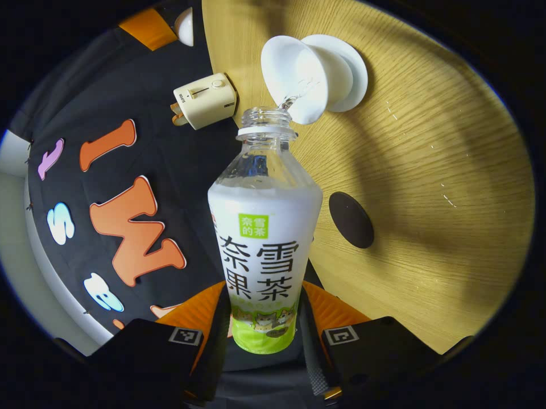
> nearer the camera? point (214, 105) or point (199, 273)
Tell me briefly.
Should be point (214, 105).
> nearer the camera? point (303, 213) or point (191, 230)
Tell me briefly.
Should be point (303, 213).
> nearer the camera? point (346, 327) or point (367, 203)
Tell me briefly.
Should be point (346, 327).
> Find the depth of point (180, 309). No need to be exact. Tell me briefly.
About 0.08 meters from the camera.
